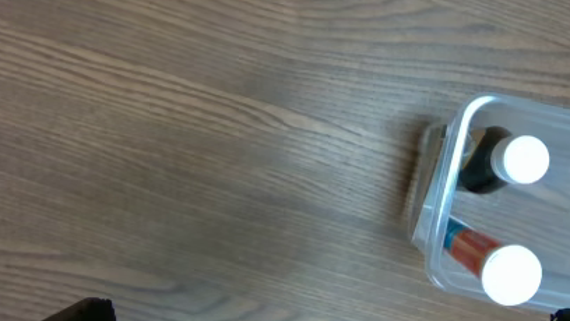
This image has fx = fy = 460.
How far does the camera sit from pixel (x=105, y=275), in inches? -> 14.7in.
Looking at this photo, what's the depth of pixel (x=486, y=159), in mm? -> 289mm.
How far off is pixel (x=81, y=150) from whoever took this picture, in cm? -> 37.2cm.
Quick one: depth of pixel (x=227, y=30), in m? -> 0.371m.
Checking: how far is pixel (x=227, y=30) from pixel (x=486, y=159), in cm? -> 22.3cm.
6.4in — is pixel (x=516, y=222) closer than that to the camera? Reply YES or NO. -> NO.
